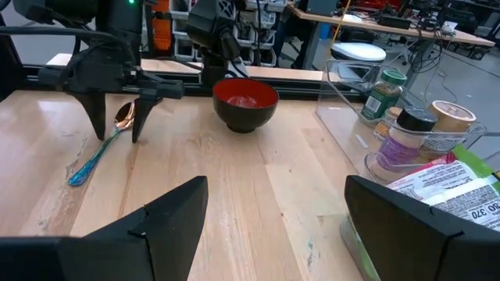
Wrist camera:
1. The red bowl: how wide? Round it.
about 10 centimeters
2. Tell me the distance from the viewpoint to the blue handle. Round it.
about 31 centimeters
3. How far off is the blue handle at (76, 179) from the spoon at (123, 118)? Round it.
about 14 centimeters
